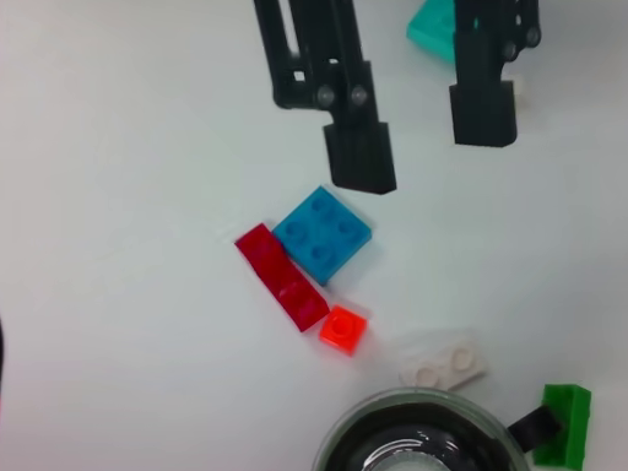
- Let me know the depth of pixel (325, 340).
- 305 mm.
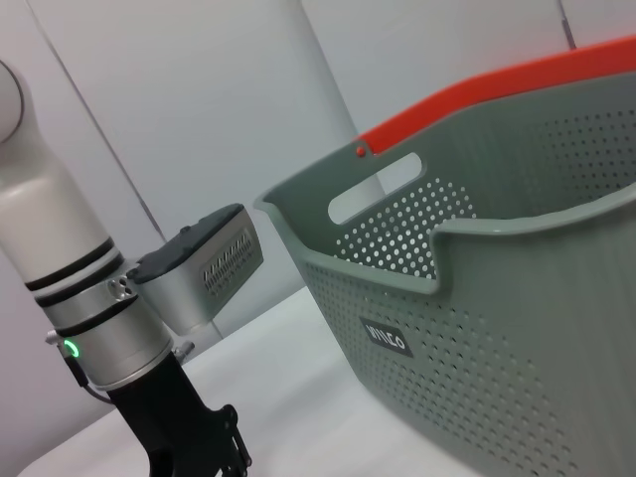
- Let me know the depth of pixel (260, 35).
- 780 mm.
